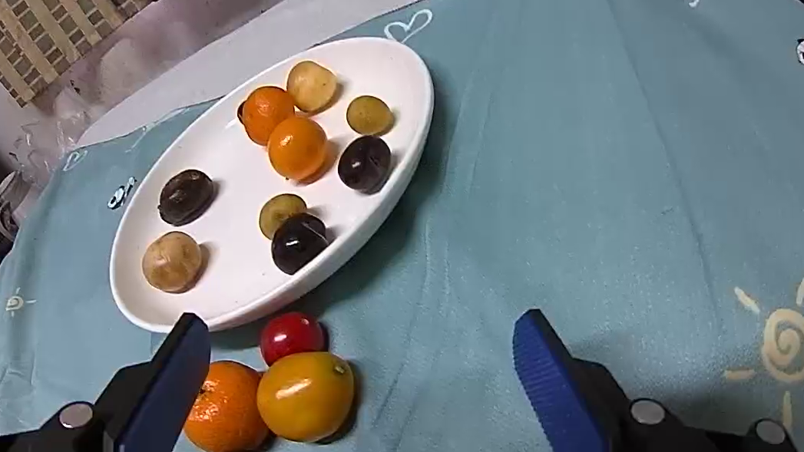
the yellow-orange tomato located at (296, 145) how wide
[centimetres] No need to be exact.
approx. 4 cm
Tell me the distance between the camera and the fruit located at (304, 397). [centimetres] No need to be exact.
approx. 17 cm
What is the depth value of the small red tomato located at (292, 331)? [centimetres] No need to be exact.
approx. 20 cm
